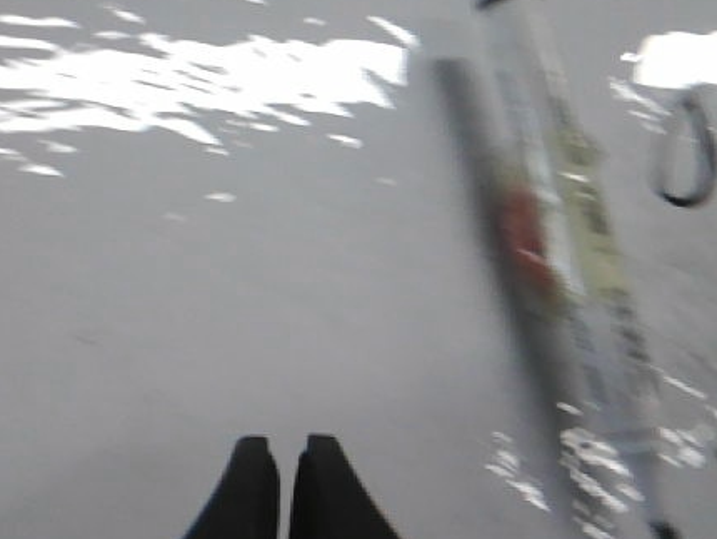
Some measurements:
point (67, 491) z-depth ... 6.2in
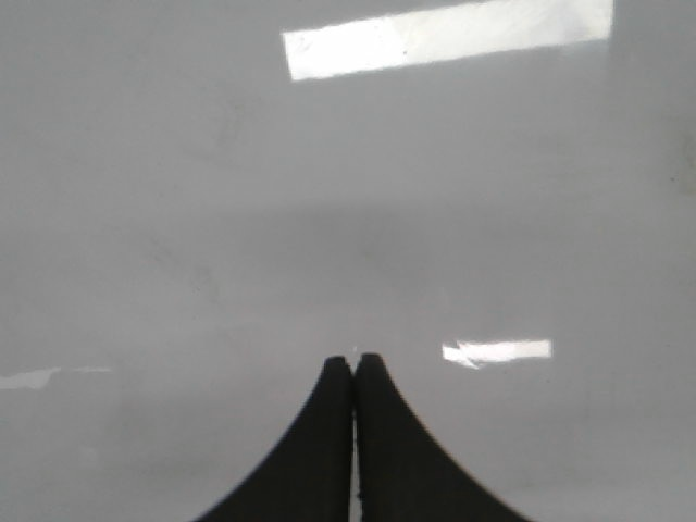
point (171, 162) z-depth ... 7.9in
